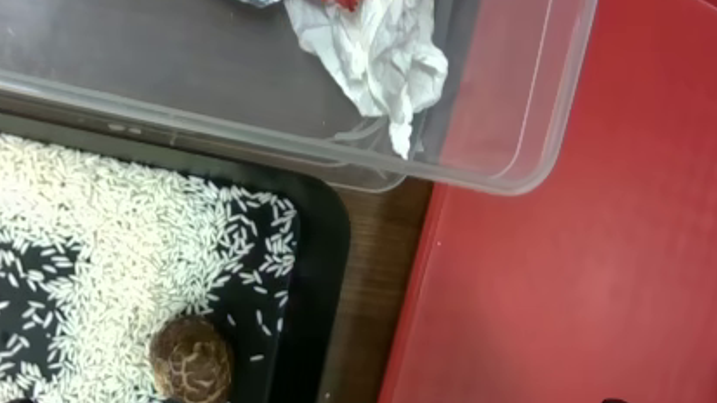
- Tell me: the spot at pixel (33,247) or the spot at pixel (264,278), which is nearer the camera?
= spot at pixel (33,247)
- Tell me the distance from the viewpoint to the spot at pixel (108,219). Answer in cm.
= 23.9
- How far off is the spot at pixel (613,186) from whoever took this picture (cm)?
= 35.0
